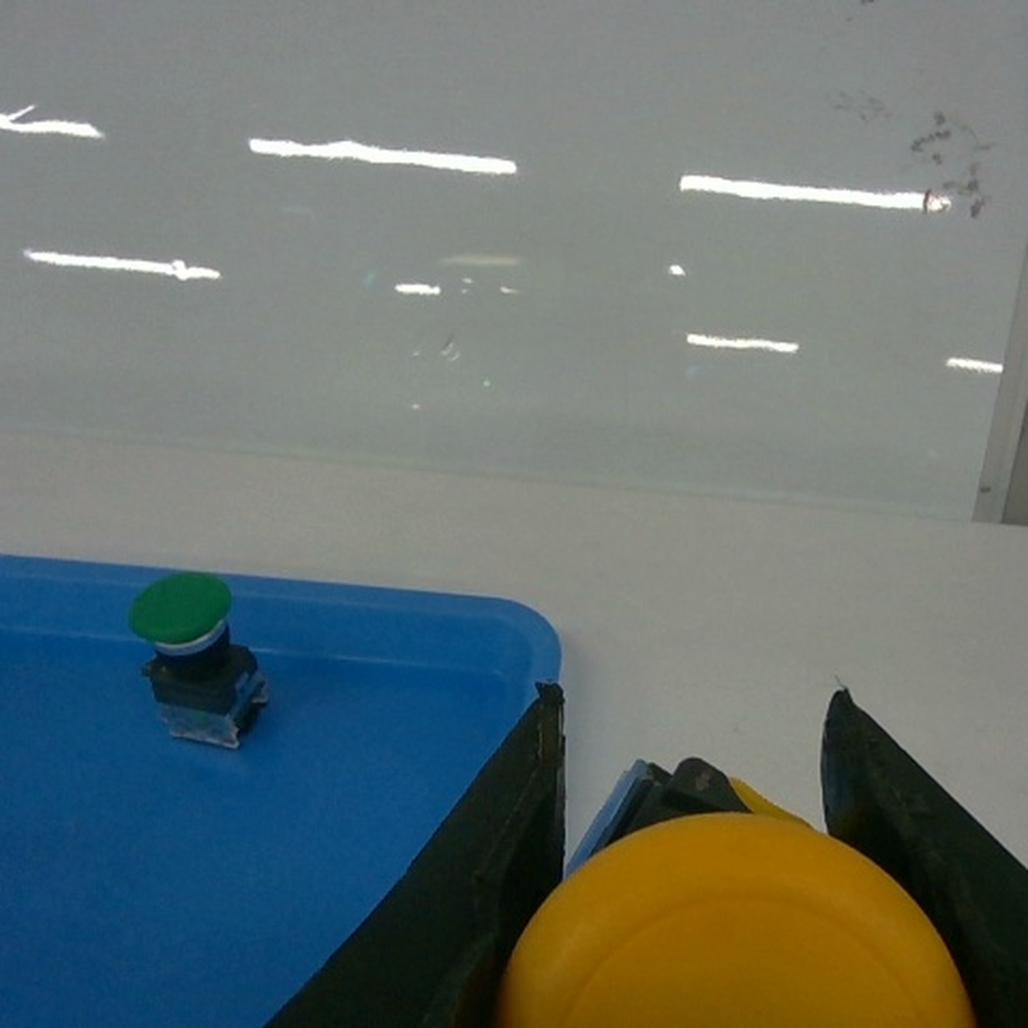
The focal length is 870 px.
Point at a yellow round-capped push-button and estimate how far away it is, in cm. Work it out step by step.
Pixel: (712, 919)
Opposite edges: (532, 920), (928, 920)
Size in pixels = 928 - 532 = 396 px
Real size ~ 3.2 cm
Depth = focal length * real size / size in pixels = 870 * 3.2 / 396 = 7.0 cm
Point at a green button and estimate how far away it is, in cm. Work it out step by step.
Pixel: (178, 609)
Opposite edges: (131, 608), (228, 608)
Size in pixels = 228 - 131 = 97 px
Real size ~ 3.7 cm
Depth = focal length * real size / size in pixels = 870 * 3.7 / 97 = 33.2 cm
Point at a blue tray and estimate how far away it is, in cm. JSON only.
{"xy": [116, 872], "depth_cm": 33.2}
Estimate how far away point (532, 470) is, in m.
0.573
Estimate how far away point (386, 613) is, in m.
0.413
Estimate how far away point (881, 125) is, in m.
0.507
